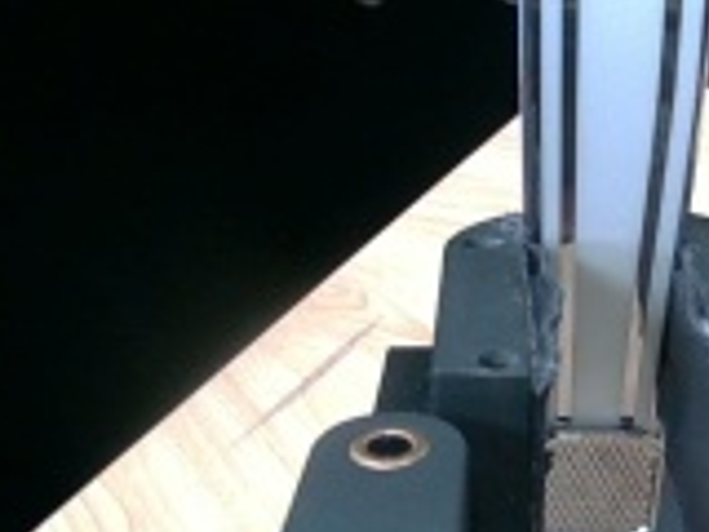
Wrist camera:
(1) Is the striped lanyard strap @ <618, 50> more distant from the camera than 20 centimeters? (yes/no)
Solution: no
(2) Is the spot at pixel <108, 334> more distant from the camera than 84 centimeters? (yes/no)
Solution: yes
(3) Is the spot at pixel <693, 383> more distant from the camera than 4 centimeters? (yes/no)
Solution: yes
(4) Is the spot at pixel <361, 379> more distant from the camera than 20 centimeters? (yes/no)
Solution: yes
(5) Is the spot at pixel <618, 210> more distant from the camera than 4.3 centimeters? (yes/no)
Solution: yes
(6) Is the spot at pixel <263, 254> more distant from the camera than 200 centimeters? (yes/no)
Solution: no
